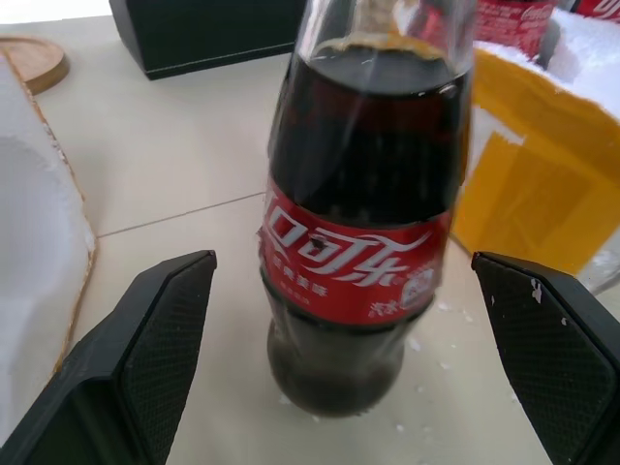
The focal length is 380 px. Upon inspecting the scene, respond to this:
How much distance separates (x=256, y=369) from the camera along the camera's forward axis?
166 mm

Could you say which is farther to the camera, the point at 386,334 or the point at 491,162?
the point at 491,162

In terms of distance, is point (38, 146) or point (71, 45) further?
point (71, 45)

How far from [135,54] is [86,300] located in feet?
0.954

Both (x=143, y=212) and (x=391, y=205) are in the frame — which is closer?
(x=391, y=205)

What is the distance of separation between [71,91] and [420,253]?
37.6 cm

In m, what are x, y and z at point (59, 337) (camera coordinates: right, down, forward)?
(-0.112, 0.047, 0.169)

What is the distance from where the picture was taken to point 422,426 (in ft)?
0.503

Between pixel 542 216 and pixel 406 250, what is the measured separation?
0.361 feet

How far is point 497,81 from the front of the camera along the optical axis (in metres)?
0.166

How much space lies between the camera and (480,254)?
9.6cm

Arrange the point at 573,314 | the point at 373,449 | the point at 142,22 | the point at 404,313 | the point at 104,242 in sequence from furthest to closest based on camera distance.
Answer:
the point at 142,22 > the point at 104,242 > the point at 373,449 > the point at 404,313 > the point at 573,314

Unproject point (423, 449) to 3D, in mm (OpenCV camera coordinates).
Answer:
(44, 84, 147)

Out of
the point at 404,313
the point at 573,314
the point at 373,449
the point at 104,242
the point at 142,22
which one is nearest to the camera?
the point at 573,314

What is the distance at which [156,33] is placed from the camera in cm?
34.1

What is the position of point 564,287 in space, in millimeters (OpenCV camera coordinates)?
(48, 10, 72)

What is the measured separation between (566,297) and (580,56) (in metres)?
0.183

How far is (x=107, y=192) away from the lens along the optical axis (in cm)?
24.8

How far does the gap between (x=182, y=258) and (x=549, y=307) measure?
7.7 cm

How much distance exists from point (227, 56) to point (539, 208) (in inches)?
13.12

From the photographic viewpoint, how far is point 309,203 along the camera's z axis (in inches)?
3.45

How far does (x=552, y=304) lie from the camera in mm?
70

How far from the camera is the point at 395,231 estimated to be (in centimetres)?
8.8
